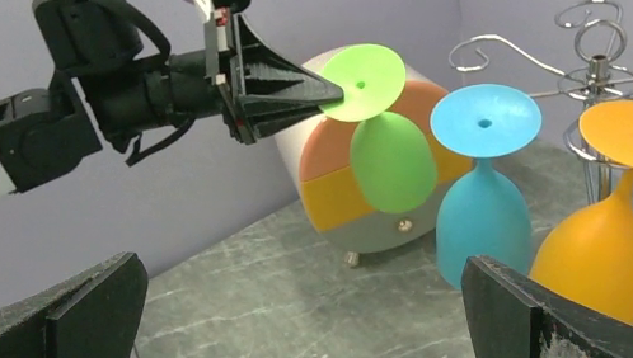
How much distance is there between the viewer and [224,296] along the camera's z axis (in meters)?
0.80

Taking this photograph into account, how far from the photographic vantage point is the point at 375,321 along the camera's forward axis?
69.1 cm

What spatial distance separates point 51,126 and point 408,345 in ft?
1.49

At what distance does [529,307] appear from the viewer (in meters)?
0.10

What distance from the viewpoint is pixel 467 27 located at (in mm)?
969

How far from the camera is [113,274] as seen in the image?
127mm

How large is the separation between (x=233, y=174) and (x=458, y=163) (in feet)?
1.20

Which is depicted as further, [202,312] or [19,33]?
[202,312]

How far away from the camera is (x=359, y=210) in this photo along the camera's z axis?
27.79 inches

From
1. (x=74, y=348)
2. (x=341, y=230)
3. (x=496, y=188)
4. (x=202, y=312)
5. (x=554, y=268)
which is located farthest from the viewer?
(x=202, y=312)

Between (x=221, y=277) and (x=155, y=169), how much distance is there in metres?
0.19

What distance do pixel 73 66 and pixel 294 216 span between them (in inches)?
20.66

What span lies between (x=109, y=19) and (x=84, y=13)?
0.02 meters

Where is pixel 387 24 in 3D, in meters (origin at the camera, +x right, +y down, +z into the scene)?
(0.116, -0.252, 0.912)

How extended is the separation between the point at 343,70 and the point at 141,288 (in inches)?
13.39

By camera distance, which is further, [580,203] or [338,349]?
[580,203]

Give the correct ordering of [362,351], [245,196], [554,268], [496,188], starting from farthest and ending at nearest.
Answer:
[245,196]
[362,351]
[496,188]
[554,268]

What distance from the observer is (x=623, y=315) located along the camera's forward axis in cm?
37.0

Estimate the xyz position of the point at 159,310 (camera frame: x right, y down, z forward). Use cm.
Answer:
(-23.3, 19.6, 81.4)

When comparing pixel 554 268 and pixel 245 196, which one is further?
pixel 245 196

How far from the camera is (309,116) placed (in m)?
0.46

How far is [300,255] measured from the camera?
2.708 ft

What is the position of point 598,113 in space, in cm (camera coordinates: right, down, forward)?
(17.7, -4.1, 34.5)
